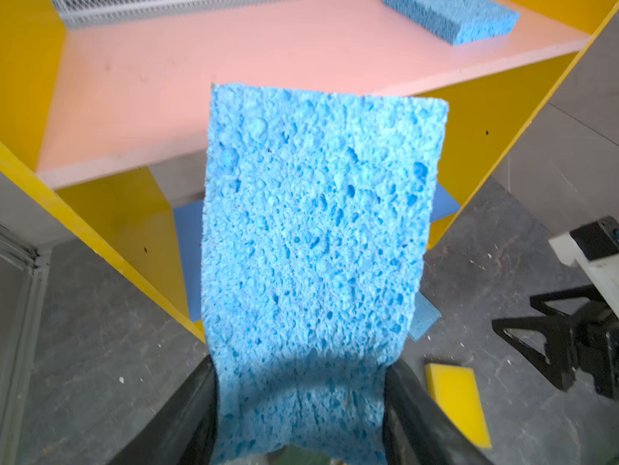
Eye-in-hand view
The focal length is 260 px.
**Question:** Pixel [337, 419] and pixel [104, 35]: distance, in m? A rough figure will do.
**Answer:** 0.34 m

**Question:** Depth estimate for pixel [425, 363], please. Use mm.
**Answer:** 482 mm

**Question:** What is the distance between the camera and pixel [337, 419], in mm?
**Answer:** 88 mm

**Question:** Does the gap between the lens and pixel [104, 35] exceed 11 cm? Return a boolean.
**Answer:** true

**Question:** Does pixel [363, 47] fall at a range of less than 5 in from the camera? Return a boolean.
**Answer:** false

